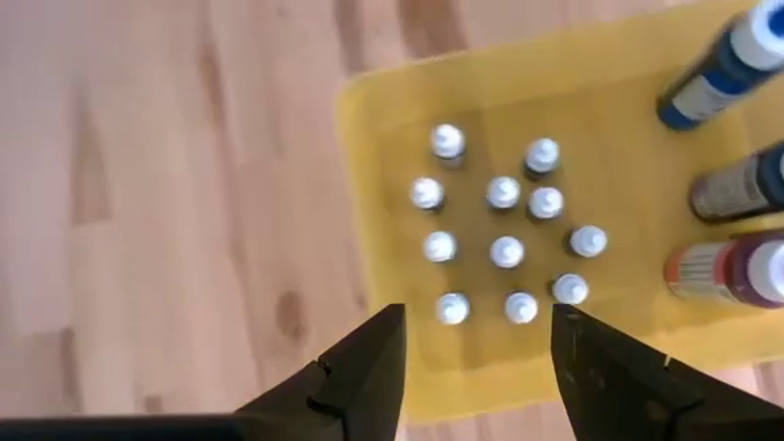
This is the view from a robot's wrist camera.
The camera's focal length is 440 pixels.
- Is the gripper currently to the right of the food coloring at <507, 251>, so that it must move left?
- no
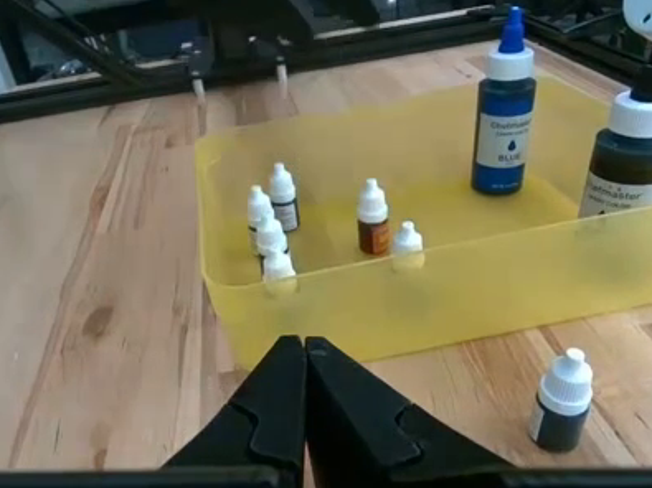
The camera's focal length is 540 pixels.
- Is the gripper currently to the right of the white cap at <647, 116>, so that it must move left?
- no
